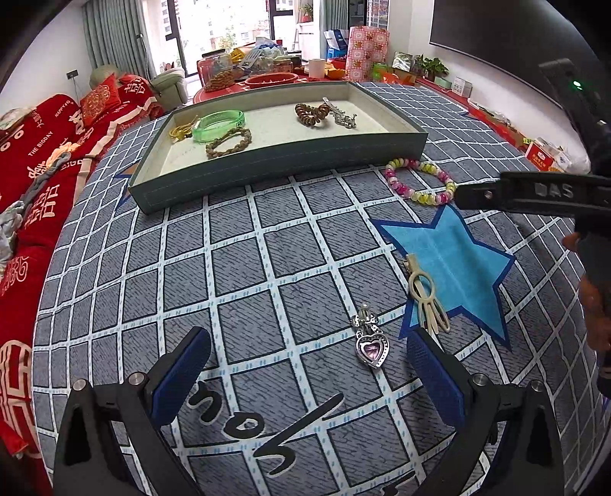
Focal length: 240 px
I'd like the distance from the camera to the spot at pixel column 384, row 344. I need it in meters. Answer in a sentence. The depth of the spot at pixel column 384, row 344 is 0.116 m.
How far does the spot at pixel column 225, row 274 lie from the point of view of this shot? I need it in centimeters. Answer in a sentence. From the lens, the spot at pixel column 225, row 274 is about 14.7 cm away.
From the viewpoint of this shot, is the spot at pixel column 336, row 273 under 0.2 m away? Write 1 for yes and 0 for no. 1
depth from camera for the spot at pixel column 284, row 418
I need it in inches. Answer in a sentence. The depth of the spot at pixel column 284, row 418 is 3.9 in.
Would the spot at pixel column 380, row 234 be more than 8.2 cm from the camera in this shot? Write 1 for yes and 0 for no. 1
